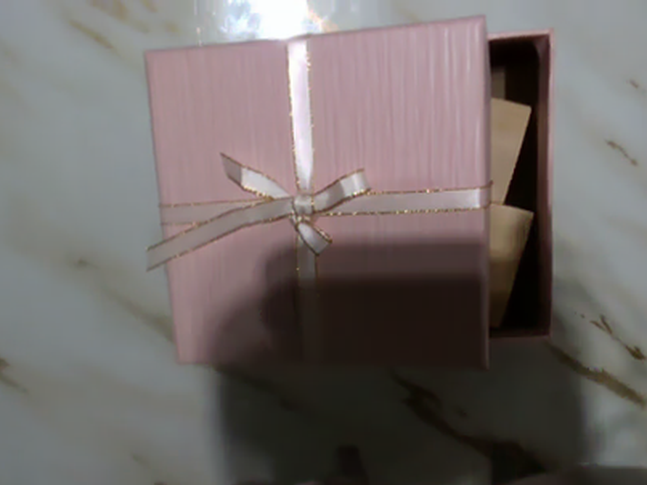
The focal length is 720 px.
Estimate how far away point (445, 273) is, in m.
0.319
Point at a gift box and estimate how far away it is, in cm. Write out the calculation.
Position in the image: (323, 146)
Edge pixels: (161, 197), (494, 192)
Size in pixels = √((494 - 161)² + (197 - 192)²) = 333 px
Physical size ≈ 15.0 cm
Depth = focal length × physical size / size in pixels = 720 × 15.0 / 333 = 32.4 cm
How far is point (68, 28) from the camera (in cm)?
38.5
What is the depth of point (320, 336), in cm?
33.7
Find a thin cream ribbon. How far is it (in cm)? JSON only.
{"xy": [217, 219], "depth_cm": 33.4}
